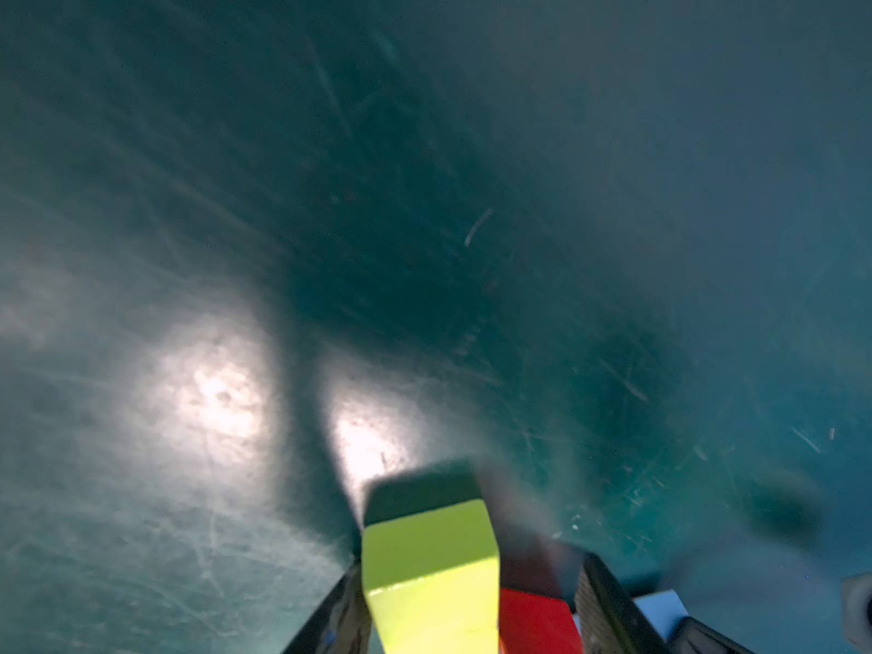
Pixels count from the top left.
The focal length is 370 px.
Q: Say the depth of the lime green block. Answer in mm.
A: about 81 mm
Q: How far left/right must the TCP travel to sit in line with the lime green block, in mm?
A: left by 10 mm
